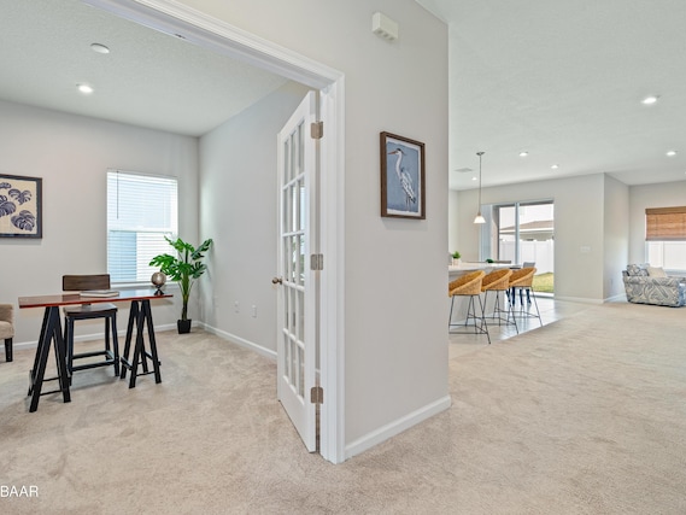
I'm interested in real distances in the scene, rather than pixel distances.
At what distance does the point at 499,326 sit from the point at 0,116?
6717mm

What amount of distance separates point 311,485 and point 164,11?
2.09 metres

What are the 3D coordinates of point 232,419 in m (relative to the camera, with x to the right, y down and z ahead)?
(-0.73, 1.06, 2.45)

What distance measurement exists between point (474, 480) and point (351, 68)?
218 centimetres

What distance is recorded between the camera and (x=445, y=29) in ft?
8.75

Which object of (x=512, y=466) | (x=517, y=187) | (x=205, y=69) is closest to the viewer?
(x=512, y=466)

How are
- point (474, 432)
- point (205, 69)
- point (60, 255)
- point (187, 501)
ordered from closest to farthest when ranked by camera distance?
point (187, 501)
point (474, 432)
point (205, 69)
point (60, 255)

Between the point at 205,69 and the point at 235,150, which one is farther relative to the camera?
the point at 235,150

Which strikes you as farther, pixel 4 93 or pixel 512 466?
pixel 4 93

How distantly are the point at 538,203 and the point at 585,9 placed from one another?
728 cm

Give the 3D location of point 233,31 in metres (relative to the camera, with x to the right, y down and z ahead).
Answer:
(-0.46, -0.94, 1.55)

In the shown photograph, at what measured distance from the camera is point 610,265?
8484mm

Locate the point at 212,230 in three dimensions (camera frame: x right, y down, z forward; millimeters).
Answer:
(-1751, -357, 4997)

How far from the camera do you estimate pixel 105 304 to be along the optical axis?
3210mm

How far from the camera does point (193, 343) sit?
174 inches

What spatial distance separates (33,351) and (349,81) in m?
4.40

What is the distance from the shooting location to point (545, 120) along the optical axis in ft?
15.7

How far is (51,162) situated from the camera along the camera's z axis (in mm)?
4267

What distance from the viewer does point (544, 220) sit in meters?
9.20

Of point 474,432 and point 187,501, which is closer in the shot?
point 187,501

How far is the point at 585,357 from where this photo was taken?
401cm

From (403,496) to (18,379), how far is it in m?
3.34

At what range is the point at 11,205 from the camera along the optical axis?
4.03m
